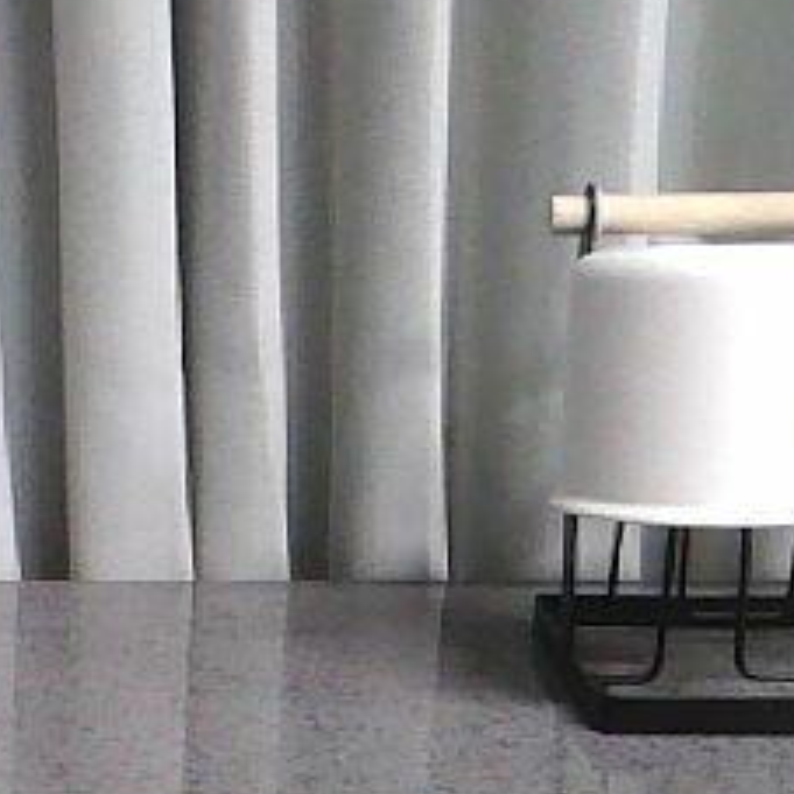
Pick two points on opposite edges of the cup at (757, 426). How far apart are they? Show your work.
Real size: about 8.6 cm
Endpoints: (757, 246), (757, 526)
Size in the image = 526 - 246 = 280 px
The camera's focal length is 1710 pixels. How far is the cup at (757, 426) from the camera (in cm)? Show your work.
Distance = focal length * real size / size in the image = 1710 * 8.6 / 280 = 52.5 cm
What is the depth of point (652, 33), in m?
0.71
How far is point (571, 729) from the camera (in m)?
0.58
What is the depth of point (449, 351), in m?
0.76
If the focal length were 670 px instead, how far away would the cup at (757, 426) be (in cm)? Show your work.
Distance = focal length * real size / size in the image = 670 * 8.6 / 280 = 20.6 cm
